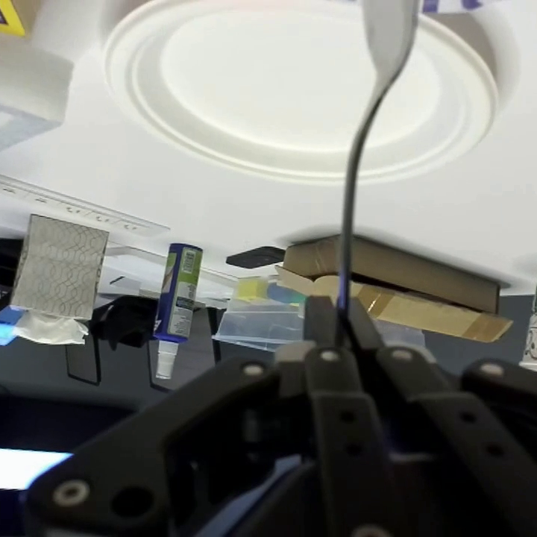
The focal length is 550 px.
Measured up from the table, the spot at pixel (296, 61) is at 0 mm.
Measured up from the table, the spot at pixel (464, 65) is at 19 mm.
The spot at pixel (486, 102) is 20 mm above the table.
